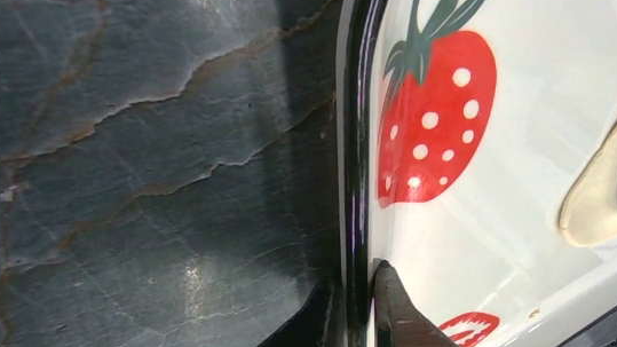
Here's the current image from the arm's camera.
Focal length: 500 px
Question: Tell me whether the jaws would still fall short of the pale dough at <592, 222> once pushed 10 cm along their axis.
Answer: no

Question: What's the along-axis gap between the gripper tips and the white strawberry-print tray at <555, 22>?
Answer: around 4.0 cm

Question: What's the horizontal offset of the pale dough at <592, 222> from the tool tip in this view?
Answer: right by 10.3 cm

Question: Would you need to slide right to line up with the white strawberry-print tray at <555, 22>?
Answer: yes

